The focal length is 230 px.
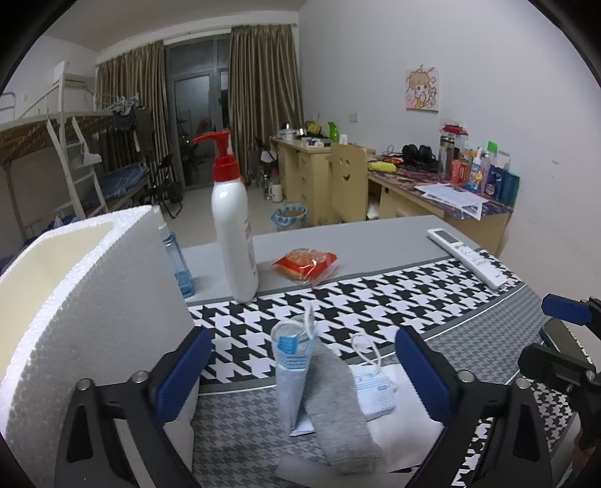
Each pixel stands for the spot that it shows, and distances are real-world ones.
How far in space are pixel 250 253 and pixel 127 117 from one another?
2926 mm

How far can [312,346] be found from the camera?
13.7 centimetres

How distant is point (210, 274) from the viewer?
331 millimetres

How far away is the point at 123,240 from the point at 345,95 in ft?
8.098

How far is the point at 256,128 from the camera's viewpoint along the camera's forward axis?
3102mm

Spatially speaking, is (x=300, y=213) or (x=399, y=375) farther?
(x=300, y=213)

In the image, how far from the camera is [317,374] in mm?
162

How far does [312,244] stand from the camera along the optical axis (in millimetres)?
396

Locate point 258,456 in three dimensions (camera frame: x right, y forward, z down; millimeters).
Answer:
(-35, 132, 155)

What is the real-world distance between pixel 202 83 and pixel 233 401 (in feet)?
13.255

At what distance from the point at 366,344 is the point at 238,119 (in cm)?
363.2

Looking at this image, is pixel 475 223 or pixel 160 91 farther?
pixel 160 91

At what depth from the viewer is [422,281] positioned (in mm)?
309

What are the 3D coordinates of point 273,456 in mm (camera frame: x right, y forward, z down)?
(-23, 133, 154)

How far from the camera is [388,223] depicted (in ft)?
1.548

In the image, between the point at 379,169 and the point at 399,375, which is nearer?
the point at 399,375

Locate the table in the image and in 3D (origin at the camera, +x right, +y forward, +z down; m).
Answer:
(376, 232), at (0.144, 0.434, -0.056)

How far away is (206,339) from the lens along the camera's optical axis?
10.1cm
